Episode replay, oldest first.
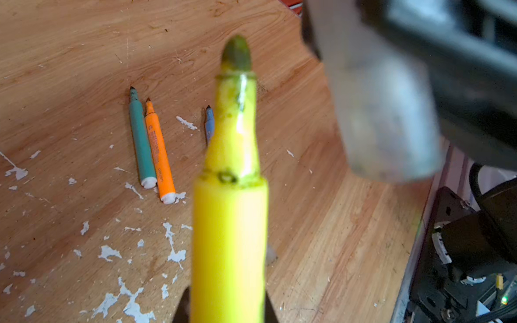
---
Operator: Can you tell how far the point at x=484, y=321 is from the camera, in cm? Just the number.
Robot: 37.6
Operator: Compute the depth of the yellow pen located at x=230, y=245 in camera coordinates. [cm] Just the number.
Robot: 5.4
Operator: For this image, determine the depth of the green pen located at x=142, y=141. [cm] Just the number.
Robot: 29.6
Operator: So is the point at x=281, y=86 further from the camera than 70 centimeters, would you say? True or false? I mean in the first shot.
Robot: False.
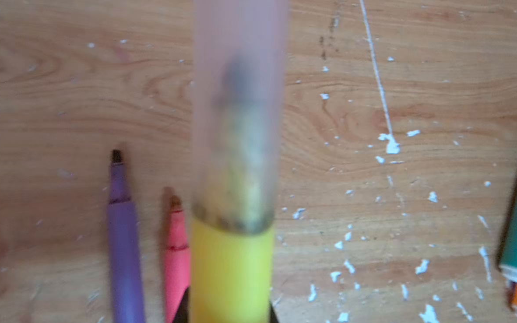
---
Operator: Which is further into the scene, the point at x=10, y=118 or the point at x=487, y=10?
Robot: point at x=487, y=10
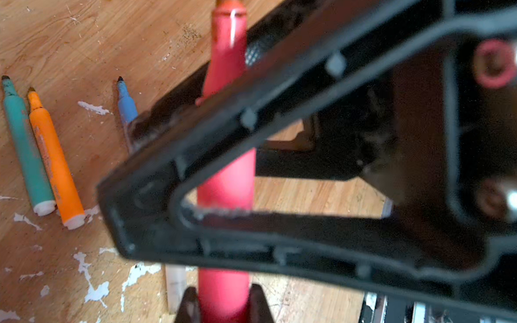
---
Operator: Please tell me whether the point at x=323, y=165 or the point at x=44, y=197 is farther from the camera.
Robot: point at x=44, y=197
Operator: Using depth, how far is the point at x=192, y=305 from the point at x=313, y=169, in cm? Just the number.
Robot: 6.0
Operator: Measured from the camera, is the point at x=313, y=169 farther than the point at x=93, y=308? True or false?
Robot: False.
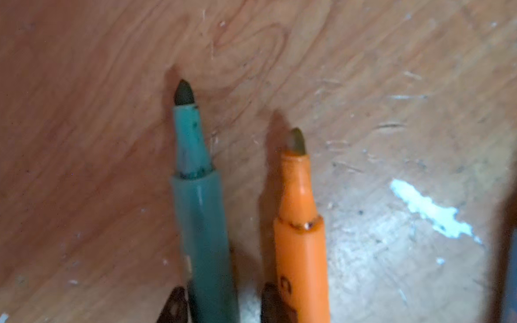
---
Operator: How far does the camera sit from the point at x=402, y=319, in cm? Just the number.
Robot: 11.1
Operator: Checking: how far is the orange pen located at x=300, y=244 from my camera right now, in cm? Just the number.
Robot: 8.9
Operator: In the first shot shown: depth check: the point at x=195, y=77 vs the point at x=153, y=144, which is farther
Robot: point at x=195, y=77
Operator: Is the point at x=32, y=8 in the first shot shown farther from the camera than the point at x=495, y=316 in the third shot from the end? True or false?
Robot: True.
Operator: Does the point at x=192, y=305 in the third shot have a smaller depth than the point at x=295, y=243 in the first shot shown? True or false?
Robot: True.
